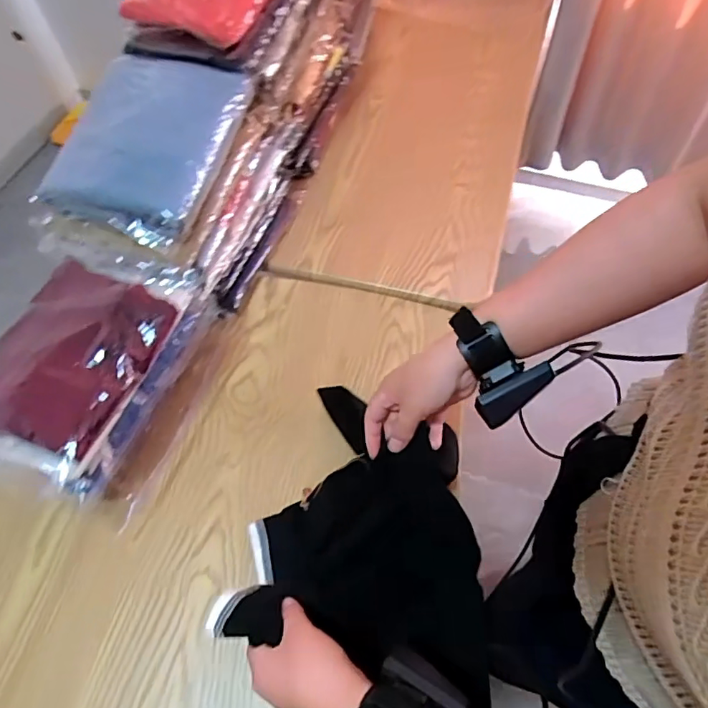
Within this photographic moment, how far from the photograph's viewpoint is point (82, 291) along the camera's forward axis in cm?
57.8

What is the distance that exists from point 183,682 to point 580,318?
513 millimetres

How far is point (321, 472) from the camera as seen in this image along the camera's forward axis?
0.61m

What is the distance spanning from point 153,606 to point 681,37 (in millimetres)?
1723

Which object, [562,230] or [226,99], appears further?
[562,230]

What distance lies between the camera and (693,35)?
132.8cm

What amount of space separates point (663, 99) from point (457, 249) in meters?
1.15

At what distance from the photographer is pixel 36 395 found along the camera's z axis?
49.0 centimetres

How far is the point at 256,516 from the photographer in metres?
0.59

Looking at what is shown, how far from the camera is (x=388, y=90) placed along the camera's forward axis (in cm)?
102.0

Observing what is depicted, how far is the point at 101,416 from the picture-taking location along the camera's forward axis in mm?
504

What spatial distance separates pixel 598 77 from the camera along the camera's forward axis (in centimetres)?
148.7

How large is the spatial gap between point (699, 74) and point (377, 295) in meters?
1.30

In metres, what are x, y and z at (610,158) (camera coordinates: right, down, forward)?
(0.834, -0.635, 1.678)

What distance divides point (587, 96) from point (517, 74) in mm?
555

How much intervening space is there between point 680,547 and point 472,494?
108.7 cm

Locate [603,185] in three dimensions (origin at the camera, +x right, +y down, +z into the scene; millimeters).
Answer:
(857, -578, 1767)

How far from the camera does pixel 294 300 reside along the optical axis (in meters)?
0.74

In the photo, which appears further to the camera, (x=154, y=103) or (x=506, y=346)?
(x=154, y=103)

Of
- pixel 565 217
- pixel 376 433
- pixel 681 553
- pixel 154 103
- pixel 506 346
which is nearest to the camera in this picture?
pixel 681 553

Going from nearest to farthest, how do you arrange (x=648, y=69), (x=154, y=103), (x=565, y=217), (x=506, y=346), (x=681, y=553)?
(x=681, y=553) < (x=506, y=346) < (x=154, y=103) < (x=648, y=69) < (x=565, y=217)

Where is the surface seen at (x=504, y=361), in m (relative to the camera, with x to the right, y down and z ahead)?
(0.128, 0.007, 0.434)

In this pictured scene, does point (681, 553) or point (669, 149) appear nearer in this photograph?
point (681, 553)
